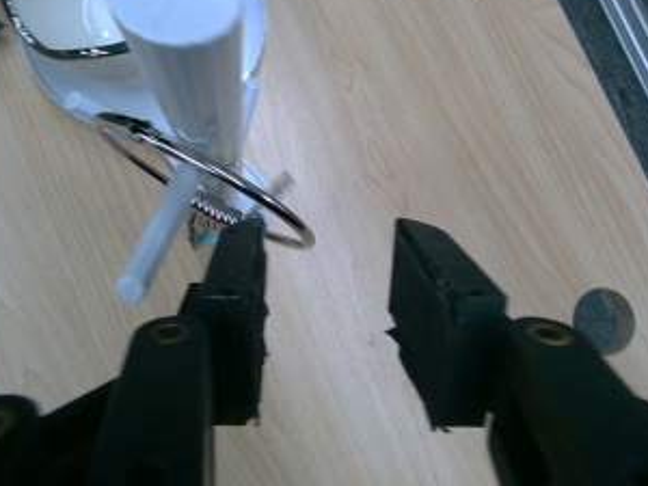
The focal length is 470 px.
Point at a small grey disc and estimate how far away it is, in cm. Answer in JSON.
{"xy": [605, 318], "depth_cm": 35.0}
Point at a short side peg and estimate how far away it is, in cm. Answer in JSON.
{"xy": [156, 234], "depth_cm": 11.5}
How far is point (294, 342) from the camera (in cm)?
32.2
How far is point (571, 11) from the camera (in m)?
1.05
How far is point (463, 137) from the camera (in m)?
0.35
